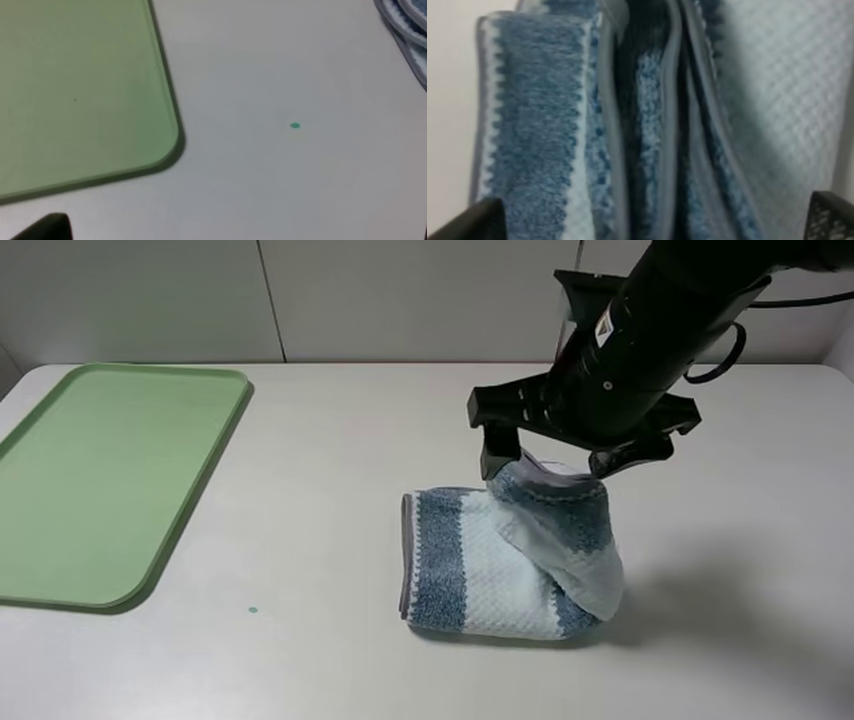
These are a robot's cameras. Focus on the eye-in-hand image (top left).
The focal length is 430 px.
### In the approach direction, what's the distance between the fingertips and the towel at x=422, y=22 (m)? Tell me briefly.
0.326 m along the approach axis.

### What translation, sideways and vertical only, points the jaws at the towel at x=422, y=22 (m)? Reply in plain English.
0.181 m to the right and 0.008 m up in the gripper's own frame.

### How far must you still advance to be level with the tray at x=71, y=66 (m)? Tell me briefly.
0.305 m.

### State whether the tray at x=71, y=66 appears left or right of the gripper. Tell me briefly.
Should be left.

